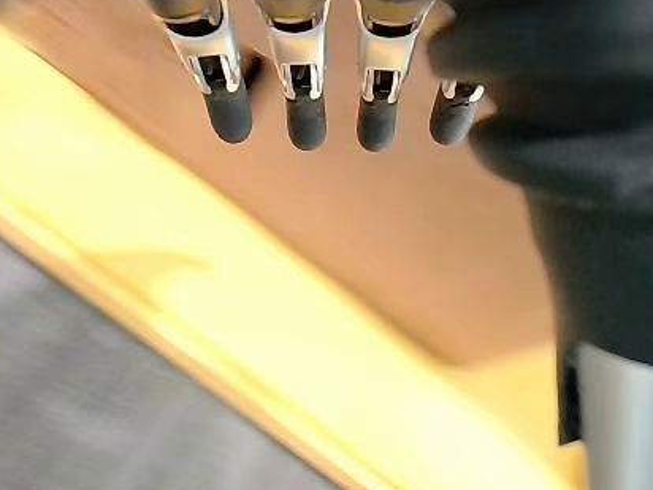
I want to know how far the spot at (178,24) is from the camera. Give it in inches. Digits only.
4.5

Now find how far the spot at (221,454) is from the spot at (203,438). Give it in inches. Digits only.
1.1

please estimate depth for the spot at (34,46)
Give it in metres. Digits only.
0.468

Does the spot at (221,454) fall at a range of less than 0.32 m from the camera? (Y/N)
N

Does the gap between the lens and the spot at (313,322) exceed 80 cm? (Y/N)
N

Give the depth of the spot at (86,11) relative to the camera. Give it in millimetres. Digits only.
412

